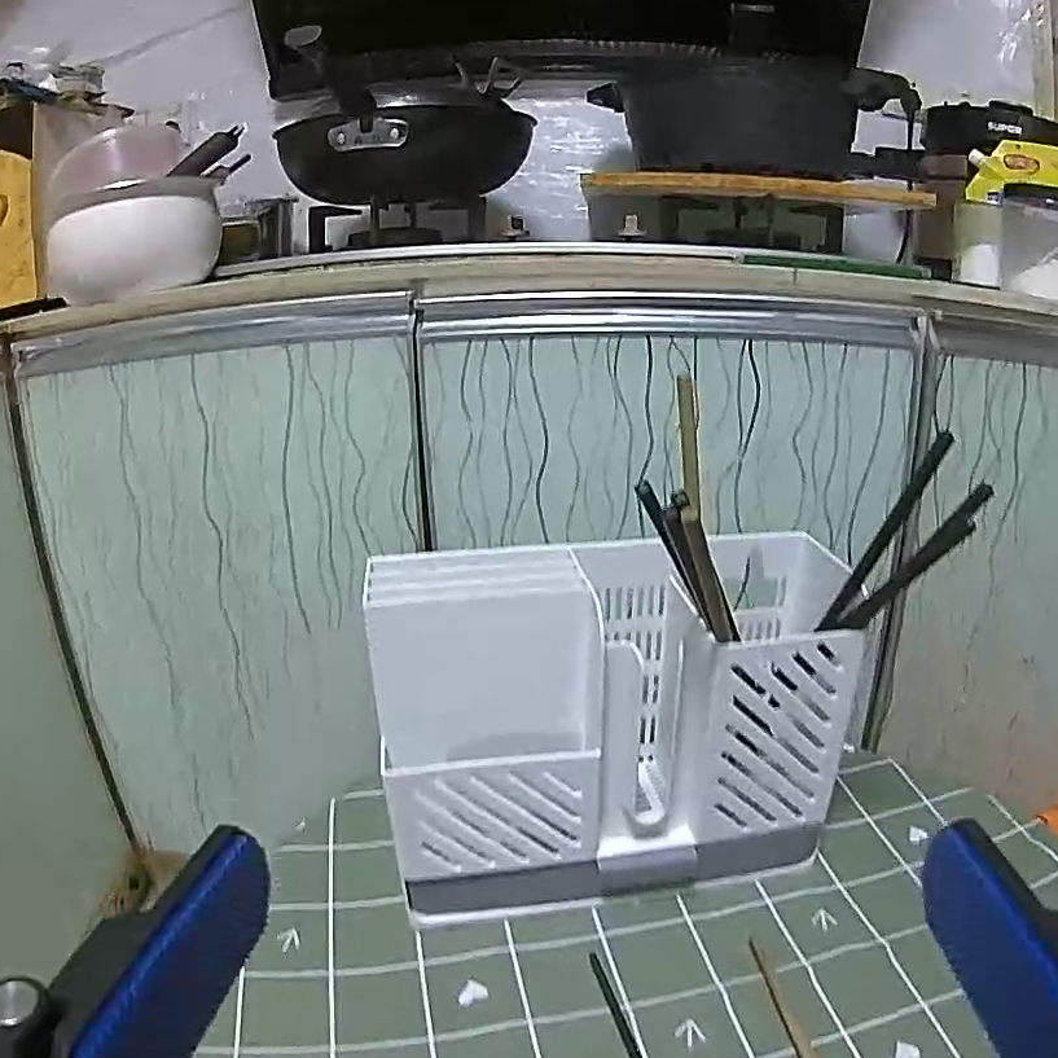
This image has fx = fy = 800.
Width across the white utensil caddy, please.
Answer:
Around 23.9 centimetres.
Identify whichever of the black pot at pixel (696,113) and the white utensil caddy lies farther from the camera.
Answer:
The black pot.
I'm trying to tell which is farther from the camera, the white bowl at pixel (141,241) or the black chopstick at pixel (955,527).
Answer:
The white bowl.
